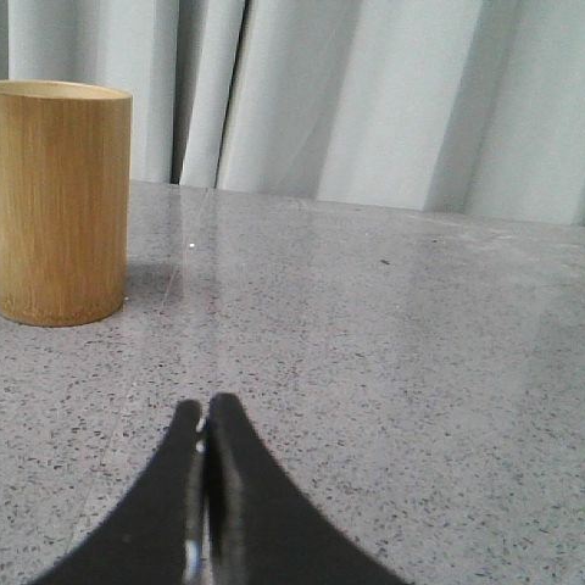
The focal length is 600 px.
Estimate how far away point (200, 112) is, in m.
0.654
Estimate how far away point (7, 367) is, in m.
0.303
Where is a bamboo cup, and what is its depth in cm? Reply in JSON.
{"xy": [57, 204], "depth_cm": 31.6}
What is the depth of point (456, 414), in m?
0.298
